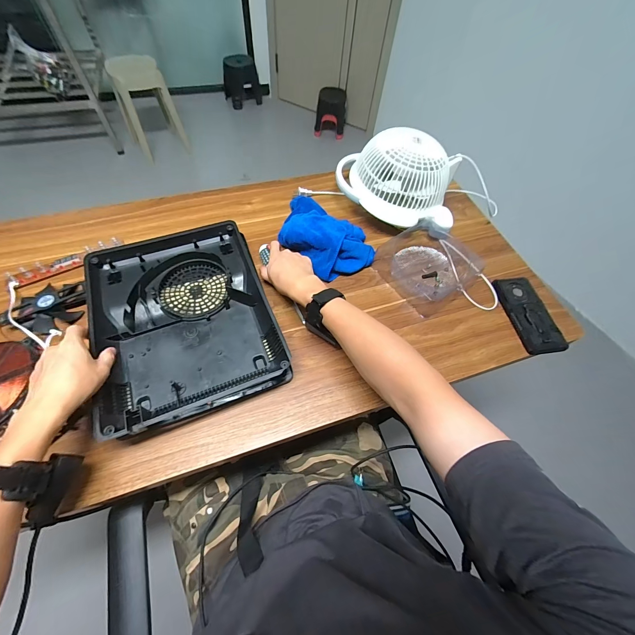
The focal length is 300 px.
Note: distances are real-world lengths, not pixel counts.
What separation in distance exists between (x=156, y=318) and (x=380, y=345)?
15.13 inches

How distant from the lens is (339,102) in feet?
7.238

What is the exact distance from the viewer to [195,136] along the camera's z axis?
2.187 meters

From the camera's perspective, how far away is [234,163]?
83.03 inches

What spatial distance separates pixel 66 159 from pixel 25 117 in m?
0.258

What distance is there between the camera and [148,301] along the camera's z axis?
529 mm

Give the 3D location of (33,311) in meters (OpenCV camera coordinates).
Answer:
(-0.486, -0.010, 0.514)

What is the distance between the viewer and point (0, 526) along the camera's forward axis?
0.283 meters

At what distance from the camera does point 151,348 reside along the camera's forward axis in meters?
0.497

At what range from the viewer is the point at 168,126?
2.145 m

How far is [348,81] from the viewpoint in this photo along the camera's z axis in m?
2.300

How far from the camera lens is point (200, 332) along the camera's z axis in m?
0.514

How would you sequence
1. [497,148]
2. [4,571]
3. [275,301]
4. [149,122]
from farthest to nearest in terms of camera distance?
1. [149,122]
2. [497,148]
3. [275,301]
4. [4,571]

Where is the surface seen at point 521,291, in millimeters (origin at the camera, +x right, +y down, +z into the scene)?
(422, -53, 620)

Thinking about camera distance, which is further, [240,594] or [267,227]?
[267,227]

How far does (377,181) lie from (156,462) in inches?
25.50

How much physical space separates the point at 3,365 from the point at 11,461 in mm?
245

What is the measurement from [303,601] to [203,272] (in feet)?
1.692

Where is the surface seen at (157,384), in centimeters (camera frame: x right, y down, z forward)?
(-24.9, 10.4, 46.7)

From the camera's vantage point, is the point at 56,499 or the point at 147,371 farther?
the point at 147,371

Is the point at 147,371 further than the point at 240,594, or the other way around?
the point at 147,371

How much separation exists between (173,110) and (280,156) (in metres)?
0.758

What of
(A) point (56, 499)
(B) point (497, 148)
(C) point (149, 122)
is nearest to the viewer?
(A) point (56, 499)
